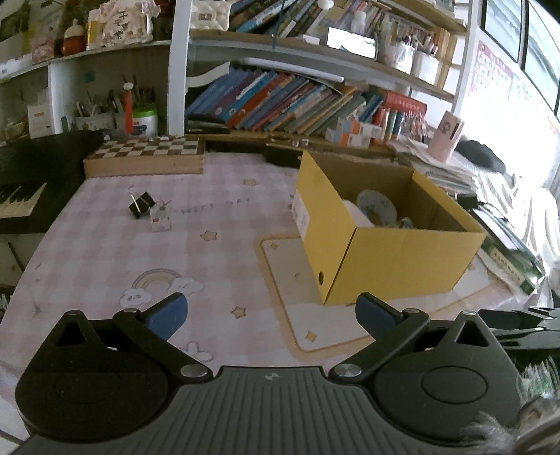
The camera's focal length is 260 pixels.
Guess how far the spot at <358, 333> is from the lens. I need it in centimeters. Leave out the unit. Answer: 28.0
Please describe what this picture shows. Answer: The picture shows a table with a patterned pale cover holding an open yellow box and a checkered board, with crowded shelves of books behind it and black gripper jaws in the foreground.
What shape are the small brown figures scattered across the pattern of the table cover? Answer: The small brown figures are star-shaped.
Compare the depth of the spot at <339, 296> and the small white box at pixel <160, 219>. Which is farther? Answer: small white box at pixel <160, 219>
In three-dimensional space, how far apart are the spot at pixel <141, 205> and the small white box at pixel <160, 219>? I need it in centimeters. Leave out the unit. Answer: 5.1
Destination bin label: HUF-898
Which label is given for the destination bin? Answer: The label given for the destination bin is HUF-898.
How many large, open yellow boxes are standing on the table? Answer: There is one large, open yellow box on the table.
